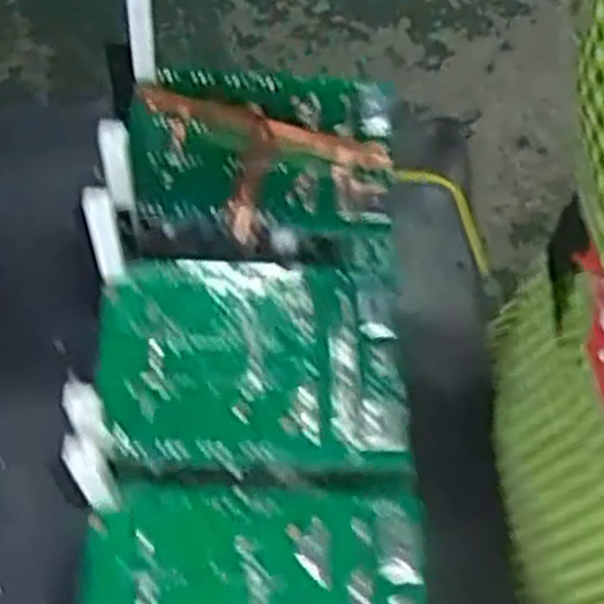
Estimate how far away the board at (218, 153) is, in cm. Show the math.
Endpoints: (127, 131), (390, 154)
Real size: about 16.2 cm
Size in the image = sqrt((390 - 127)^2 + (154 - 131)^2) = 264 px
Focal length: about 940 px
Distance from the camera = focal length * real size / size in the image = 940 * 16.2 / 264 = 57.7 cm
